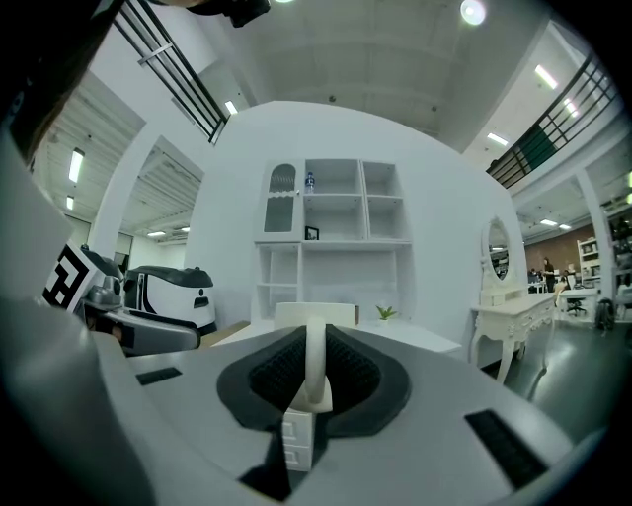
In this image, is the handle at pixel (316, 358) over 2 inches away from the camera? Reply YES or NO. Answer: YES
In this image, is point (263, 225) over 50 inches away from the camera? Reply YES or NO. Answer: NO
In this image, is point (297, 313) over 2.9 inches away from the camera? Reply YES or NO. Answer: YES
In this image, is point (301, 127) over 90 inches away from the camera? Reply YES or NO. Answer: NO
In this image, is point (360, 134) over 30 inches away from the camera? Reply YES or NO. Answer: YES
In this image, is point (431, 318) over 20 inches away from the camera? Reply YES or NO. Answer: YES
